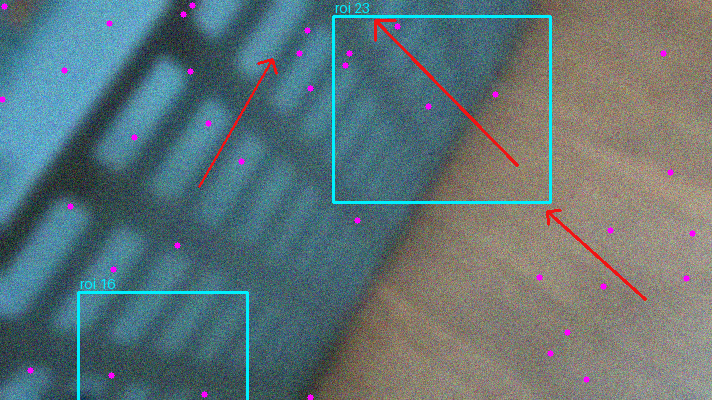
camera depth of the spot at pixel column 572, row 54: 43 centimeters.
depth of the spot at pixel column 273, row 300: 31 centimeters.
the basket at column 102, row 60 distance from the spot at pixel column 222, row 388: 17 centimeters.
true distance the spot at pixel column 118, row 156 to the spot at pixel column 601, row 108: 28 centimeters.
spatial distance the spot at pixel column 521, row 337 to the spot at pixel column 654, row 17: 18 centimeters.
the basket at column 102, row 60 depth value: 17 centimeters.
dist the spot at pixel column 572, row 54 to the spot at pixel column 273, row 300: 21 centimeters.
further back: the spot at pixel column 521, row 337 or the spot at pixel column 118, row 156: The spot at pixel column 521, row 337.
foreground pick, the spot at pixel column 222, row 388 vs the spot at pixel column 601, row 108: The spot at pixel column 222, row 388.
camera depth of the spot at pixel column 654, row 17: 43 centimeters.
